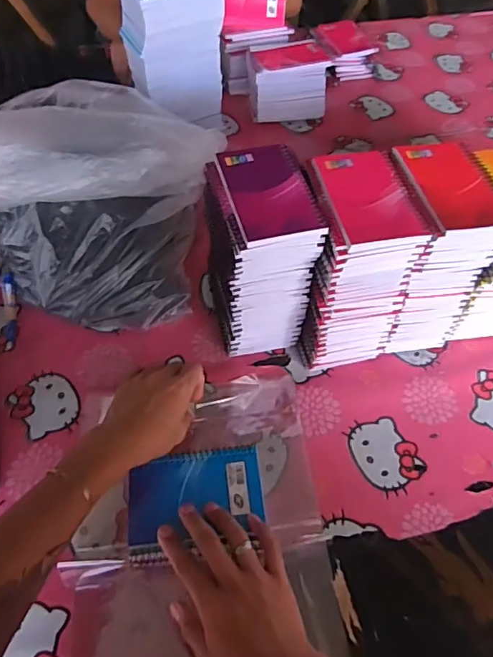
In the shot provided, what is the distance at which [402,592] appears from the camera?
0.552m

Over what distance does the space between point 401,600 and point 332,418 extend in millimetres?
196

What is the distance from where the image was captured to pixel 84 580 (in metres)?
0.538

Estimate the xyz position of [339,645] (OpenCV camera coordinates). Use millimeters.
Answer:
(88, 300, 526)

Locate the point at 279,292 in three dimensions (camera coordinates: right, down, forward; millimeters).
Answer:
(36, -42, 575)

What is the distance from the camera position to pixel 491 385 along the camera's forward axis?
68.3cm

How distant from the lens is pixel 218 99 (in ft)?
2.921

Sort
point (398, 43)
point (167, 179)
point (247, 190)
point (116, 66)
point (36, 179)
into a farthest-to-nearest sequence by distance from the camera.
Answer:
1. point (398, 43)
2. point (116, 66)
3. point (167, 179)
4. point (36, 179)
5. point (247, 190)

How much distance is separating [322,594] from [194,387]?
0.242 meters

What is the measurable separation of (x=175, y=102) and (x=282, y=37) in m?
0.319

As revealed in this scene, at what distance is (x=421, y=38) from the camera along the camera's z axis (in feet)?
4.009

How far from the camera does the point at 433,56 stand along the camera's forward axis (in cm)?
118.6

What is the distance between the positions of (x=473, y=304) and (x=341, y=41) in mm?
763

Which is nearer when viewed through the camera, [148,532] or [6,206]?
[148,532]

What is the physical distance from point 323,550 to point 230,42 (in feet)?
3.014

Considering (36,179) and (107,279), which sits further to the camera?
(107,279)

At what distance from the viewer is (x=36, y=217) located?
62.4 centimetres

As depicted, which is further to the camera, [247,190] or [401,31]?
[401,31]

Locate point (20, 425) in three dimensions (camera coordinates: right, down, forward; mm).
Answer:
(-271, 114, 627)

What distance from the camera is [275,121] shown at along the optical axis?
98.1 cm

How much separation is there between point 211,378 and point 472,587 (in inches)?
13.99

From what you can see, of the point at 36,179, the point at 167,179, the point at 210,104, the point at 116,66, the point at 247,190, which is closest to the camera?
the point at 247,190

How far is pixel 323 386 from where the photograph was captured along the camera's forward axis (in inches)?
26.27
